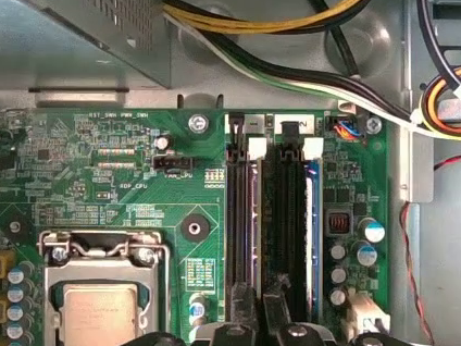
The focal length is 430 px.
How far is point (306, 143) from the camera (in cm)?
15.7
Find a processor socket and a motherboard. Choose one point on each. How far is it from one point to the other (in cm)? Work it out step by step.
Processor socket: pixel (98, 311), depth: about 17.3 cm
Motherboard: pixel (57, 235), depth: about 17.5 cm
Difference across the image: about 3.5 cm
Depth difference = 17.5 - 17.3 = 0.2 cm
Straight-line distance = sqrt(difference across the image^2 + depth difference^2) = sqrt(3.5^2 + 0.2^2) = 3.5 cm
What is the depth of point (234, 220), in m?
0.154
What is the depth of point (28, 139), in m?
0.180
